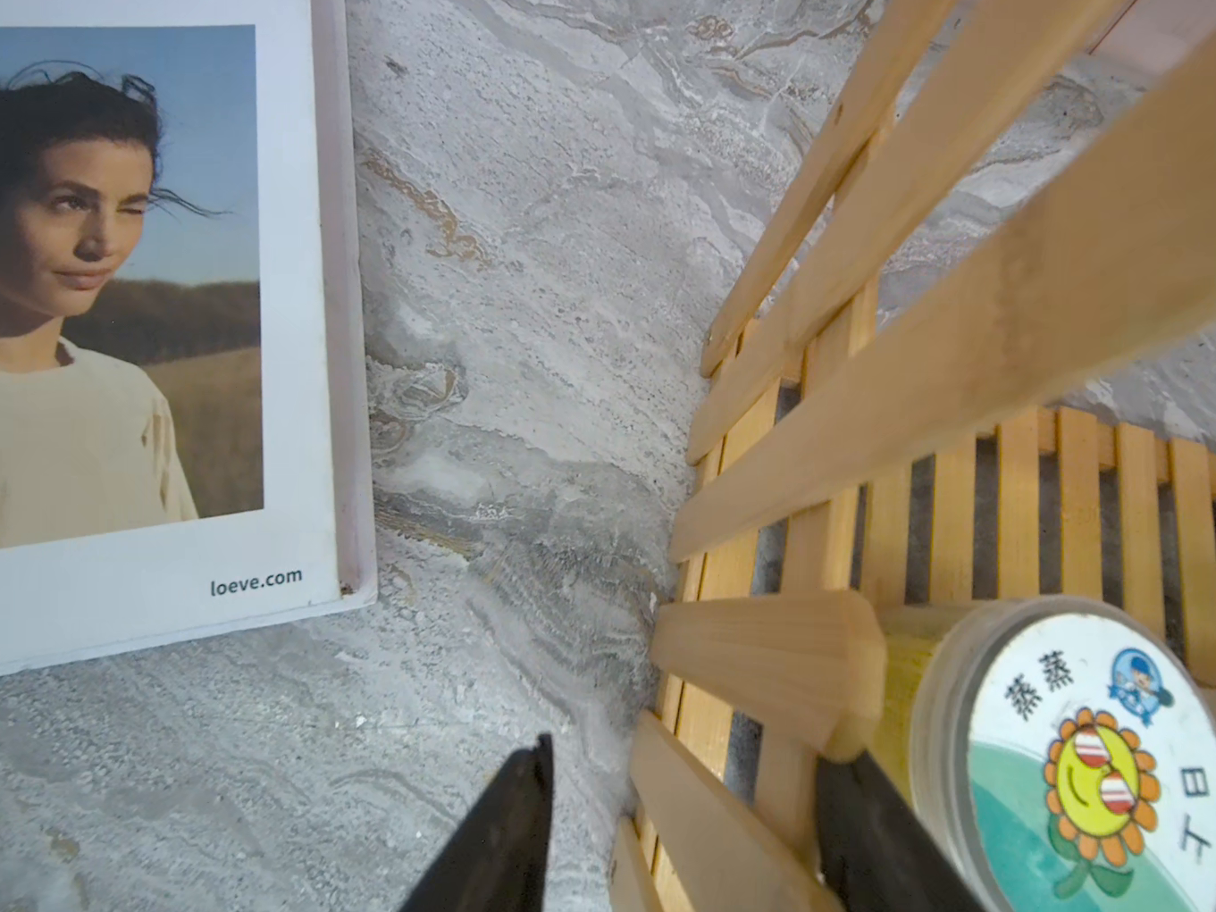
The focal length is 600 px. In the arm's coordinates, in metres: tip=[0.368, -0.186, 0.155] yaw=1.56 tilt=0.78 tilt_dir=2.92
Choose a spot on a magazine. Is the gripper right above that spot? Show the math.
Magazine: pixel (106, 465)
Where the gripper would land: (611, 679)
Error right in the picture ≈ -0.156 m
Error up in the picture ≈ 0.063 m
Picture right, in the arm's axes = (cos(yaw), sin(yaw)) = (cos(1.56), sin(1.56)) = (0.011, 1.000)
Picture up, in the arm's axes = (-sin(yaw), cos(yaw)) = (-1.000, 0.011)
Move = error right × picture right + error up × picture up = -0.156 × (0.011, 1.000) + 0.063 × (-1.000, 0.011) = (-0.065, -0.155) m
Goal = tip + move = (0.368, -0.186) + (-0.065, -0.155) = (0.303, -0.341) m
Distance to move = √((-0.065)² + (-0.155)²) = 0.168 m
Lined up (within 0.02 m)? 0.168 ≥ 0.02, so no
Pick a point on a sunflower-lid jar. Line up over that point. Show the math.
Sunflower-lid jar: pixel (1048, 748)
Where the gripper would land: (611, 679)
Error right in the picture ≈ 0.096 m
Error up in the picture ≈ -0.008 m
Picture right, in the arm's axes = (cos(yaw), sin(yaw)) = (cos(1.56), sin(1.56)) = (0.011, 1.000)
Picture up, in the arm's axes = (-sin(yaw), cos(yaw)) = (-1.000, 0.011)
Move = error right × picture right + error up × picture up = 0.096 × (0.011, 1.000) + (-0.008) × (-1.000, 0.011) = (0.009, 0.096) m
Goal = tip + move = (0.368, -0.186) + (0.009, 0.096) = (0.377, -0.090) m
Distance to move = √(0.009² + 0.096²) = 0.096 m
Lined up before moving (within 0.02 m)? 0.096 ≥ 0.02, so no
